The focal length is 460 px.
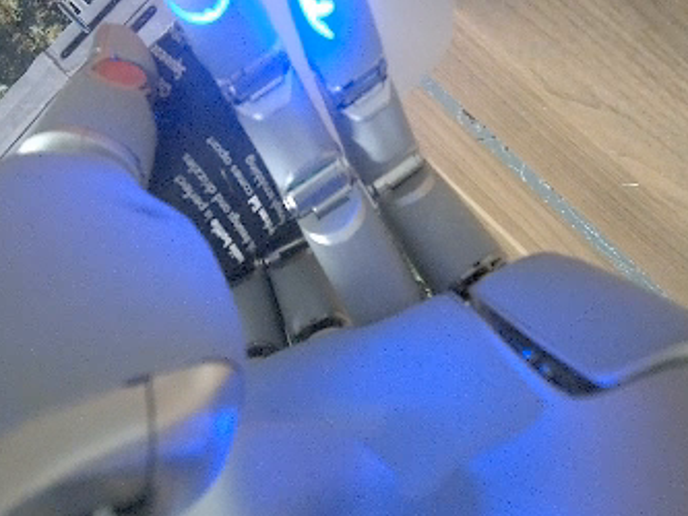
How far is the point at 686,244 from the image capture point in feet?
0.852

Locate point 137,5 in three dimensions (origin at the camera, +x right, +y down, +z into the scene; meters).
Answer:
(-0.271, -0.305, 0.568)

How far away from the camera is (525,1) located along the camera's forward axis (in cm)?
20.8

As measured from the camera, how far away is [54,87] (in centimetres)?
54.9

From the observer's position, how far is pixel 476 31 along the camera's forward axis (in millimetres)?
244

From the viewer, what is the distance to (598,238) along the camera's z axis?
314mm

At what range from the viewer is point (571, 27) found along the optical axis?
0.203 metres

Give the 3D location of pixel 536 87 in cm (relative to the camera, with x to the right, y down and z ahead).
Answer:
(10.0, -8.3, 24.6)

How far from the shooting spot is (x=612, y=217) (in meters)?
0.287

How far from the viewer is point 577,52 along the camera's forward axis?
211 mm

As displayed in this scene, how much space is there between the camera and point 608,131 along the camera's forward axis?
0.772 feet

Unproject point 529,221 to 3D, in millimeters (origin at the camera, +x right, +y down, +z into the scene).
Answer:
(140, -27, 363)
